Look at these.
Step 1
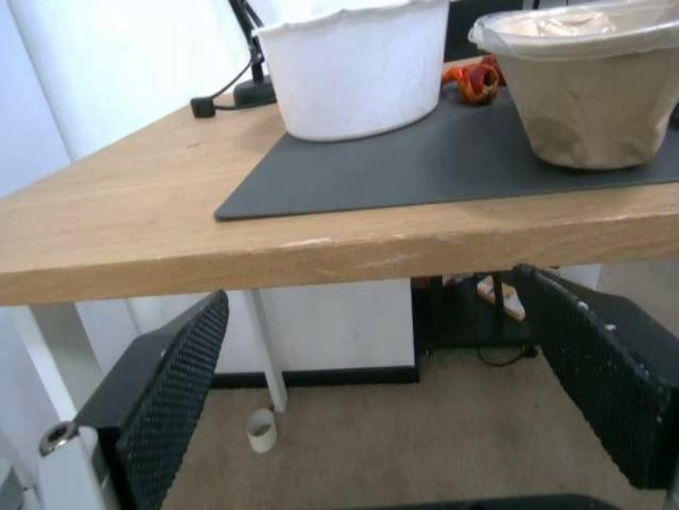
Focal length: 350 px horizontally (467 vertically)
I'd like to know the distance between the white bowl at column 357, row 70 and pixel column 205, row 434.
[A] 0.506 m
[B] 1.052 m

[B] 1.052 m

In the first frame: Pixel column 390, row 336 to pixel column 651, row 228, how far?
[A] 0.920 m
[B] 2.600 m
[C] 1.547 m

[A] 0.920 m

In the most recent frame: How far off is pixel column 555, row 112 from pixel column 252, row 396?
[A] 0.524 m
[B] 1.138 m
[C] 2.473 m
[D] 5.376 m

[B] 1.138 m

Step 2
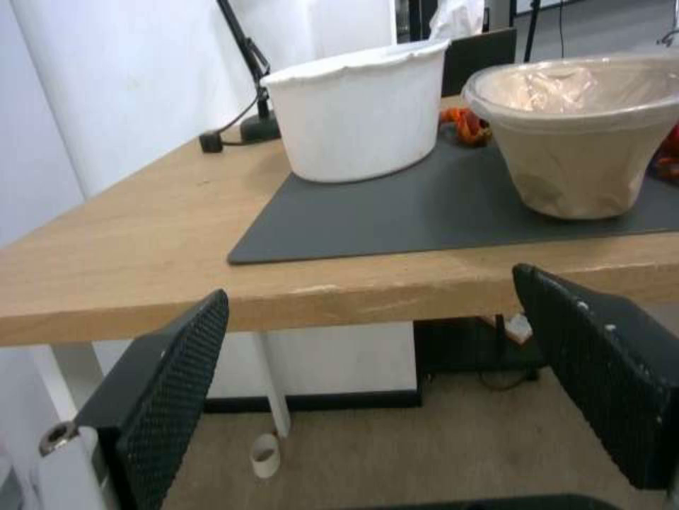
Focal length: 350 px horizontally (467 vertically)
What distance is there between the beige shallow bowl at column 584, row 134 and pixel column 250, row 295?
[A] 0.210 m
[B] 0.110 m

[A] 0.210 m

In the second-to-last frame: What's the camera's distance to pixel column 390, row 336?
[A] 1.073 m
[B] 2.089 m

[A] 1.073 m

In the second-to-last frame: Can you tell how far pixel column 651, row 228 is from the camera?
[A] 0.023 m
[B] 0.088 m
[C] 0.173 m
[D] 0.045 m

[C] 0.173 m

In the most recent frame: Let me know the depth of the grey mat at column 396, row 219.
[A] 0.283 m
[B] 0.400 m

[A] 0.283 m

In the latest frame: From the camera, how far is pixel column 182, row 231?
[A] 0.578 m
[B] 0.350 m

[B] 0.350 m

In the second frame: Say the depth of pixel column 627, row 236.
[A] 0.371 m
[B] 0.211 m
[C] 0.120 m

[B] 0.211 m

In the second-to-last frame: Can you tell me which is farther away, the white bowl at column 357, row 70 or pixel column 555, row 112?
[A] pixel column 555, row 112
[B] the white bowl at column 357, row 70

[B] the white bowl at column 357, row 70

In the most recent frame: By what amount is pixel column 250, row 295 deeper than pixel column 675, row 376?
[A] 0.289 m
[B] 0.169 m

[B] 0.169 m

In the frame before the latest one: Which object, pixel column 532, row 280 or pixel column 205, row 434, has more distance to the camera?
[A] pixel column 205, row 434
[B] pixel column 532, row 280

[A] pixel column 205, row 434

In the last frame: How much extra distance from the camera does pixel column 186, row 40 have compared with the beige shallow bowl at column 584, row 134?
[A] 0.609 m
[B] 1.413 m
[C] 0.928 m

[A] 0.609 m

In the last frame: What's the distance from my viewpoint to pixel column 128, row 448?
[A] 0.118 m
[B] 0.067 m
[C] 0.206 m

[B] 0.067 m

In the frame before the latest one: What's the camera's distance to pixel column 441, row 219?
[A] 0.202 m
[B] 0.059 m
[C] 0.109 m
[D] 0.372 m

[A] 0.202 m

